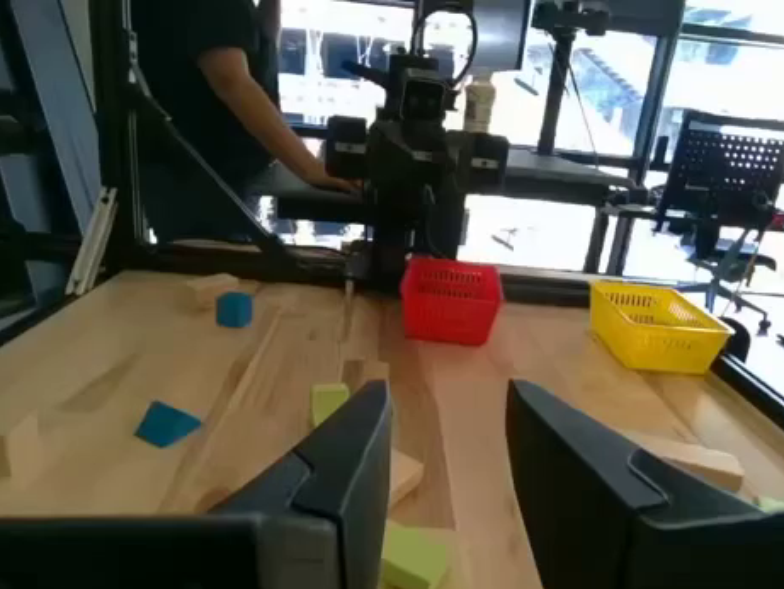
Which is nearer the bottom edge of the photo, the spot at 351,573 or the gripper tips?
The spot at 351,573.

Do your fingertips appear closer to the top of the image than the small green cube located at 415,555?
Yes.

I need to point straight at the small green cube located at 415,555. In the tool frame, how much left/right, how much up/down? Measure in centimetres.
Left: 0.3 centimetres and down: 17.9 centimetres.

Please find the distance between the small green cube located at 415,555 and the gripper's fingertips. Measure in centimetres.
22.8 centimetres.

